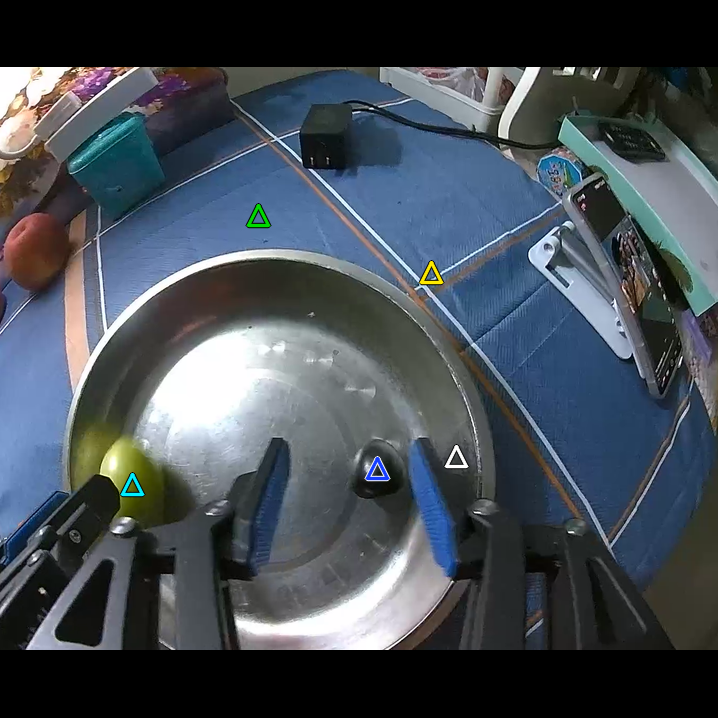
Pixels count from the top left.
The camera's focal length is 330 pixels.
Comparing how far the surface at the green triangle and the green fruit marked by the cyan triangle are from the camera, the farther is the surface at the green triangle.
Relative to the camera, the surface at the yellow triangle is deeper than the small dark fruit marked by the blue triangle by 6.8 cm.
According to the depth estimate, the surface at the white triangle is 14.6 cm from the camera.
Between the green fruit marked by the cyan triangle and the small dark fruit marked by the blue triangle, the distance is 12.3 cm.
